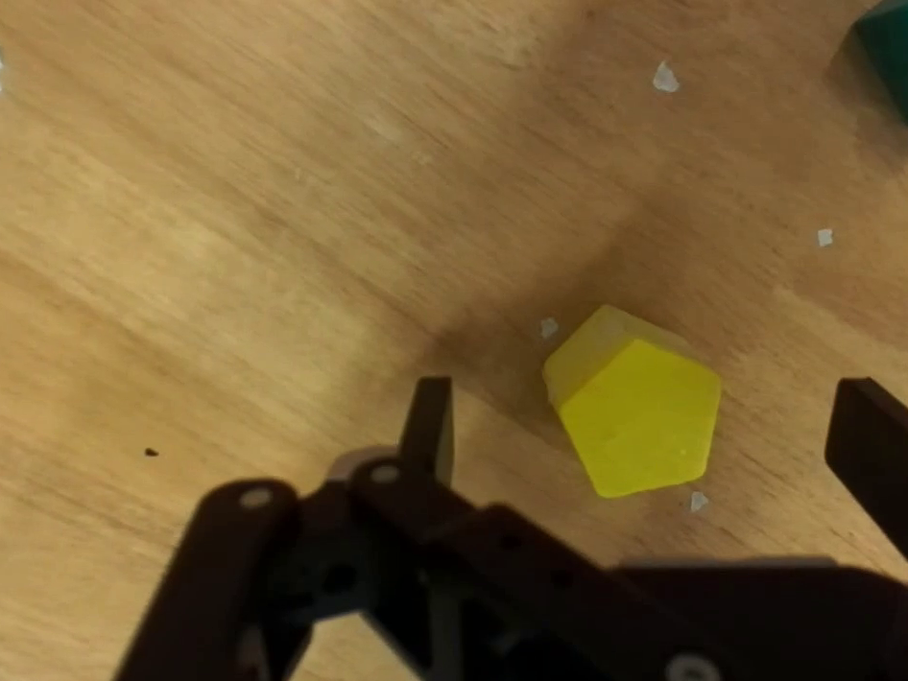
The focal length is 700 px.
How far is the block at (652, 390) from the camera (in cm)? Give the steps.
Actual span ≈ 3.5 cm
Edges: (568, 433), (703, 365)
Span in the image = √((703 - 568)² + (433 - 365)²) = 151 px
Depth = focal length × actual span / span in the image = 700 × 3.5 / 151 = 16.2 cm
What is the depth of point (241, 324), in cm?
19.5
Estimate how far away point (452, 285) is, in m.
0.20
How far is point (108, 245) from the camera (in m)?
0.19
